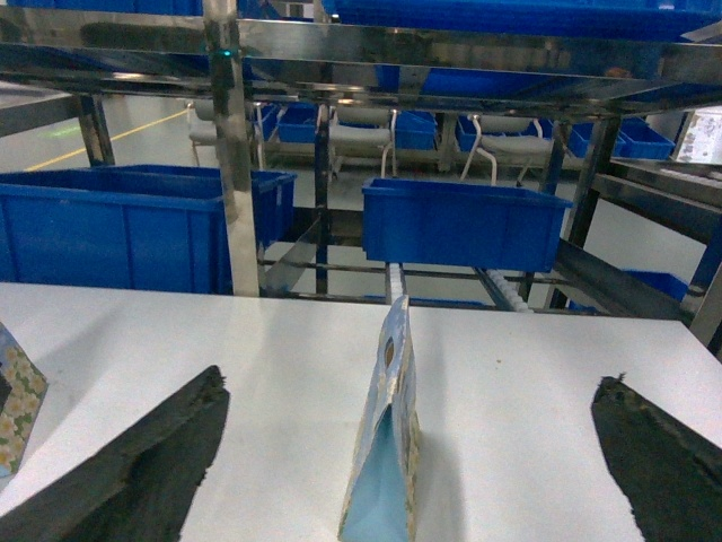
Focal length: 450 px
Query: Exercise: find the lateral displacement from the fingertips to the gift bag at <377, 514>. Answer in a sentence.
Result: The left/right gap between the gripper fingers and the gift bag at <377, 514> measures 0.7 cm to the left.
Query: How far should the end effector advance along its axis to be level with the gift bag at <377, 514>? Answer in a sentence.
Result: Along the gripper's pointing direction, the gift bag at <377, 514> lies ahead of the fingertips by 11.7 cm.
